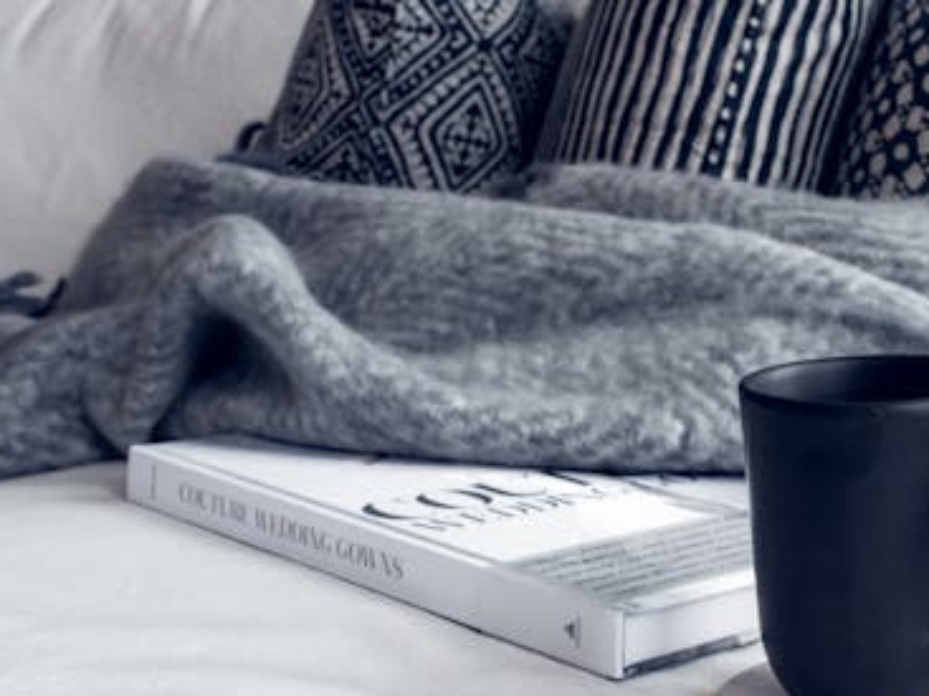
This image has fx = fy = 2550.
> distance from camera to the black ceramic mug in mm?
820
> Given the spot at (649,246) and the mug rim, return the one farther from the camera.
spot at (649,246)
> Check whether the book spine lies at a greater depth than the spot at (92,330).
no
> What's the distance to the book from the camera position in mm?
1004
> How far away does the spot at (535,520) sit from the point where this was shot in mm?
1037
